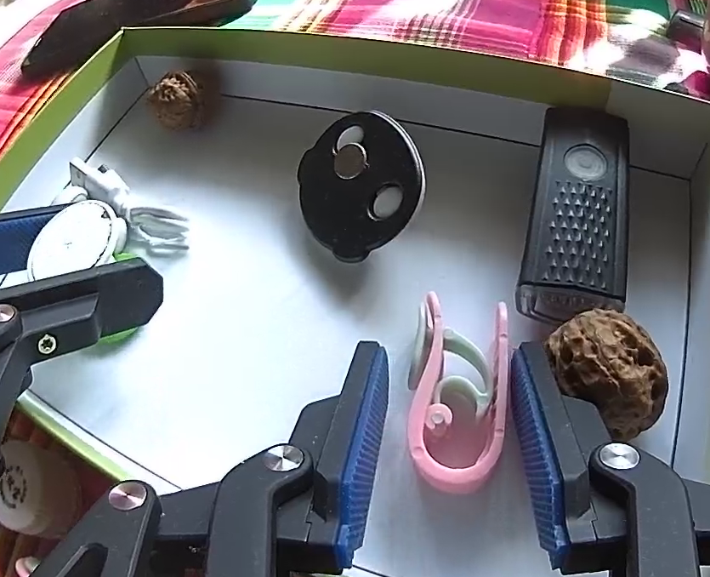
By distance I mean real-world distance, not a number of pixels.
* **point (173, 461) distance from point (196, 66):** 15.4 centimeters
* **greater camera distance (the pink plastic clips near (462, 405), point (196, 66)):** Point (196, 66)
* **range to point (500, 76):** 15.1 centimeters
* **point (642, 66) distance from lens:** 18.4 centimeters
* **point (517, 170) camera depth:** 16.4 centimeters
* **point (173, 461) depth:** 13.7 centimeters
